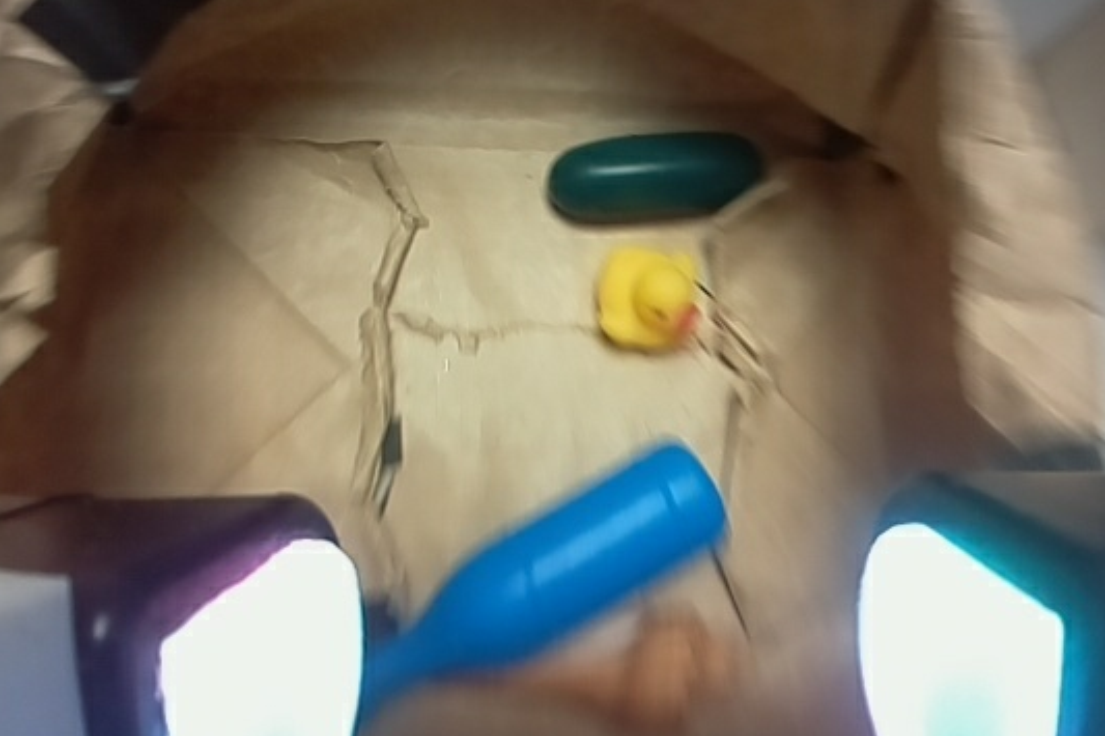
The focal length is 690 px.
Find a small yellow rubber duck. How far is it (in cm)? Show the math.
Pixel: (645, 289)
Edges: (648, 251), (648, 349)
Span in pixels = 349 - 251 = 98 px
Actual span ≈ 3.1 cm
Distance = focal length · actual span / span in pixels = 690 · 3.1 / 98 = 21.8 cm
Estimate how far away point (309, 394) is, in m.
0.201
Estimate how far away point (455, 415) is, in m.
0.207
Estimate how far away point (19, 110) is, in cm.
13.1
